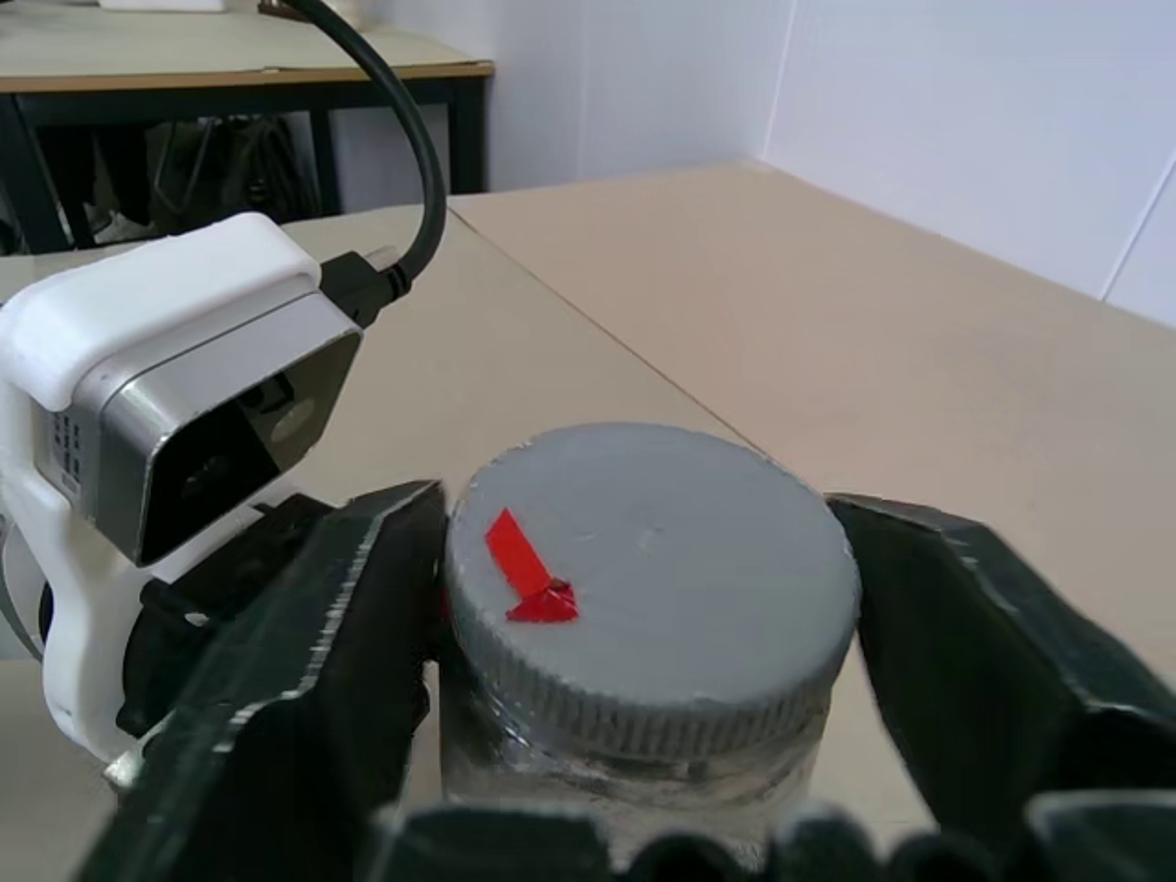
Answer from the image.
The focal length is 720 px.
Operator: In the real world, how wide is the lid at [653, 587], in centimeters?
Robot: 4.4 centimeters
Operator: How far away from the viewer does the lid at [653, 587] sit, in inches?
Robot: 3.0 inches
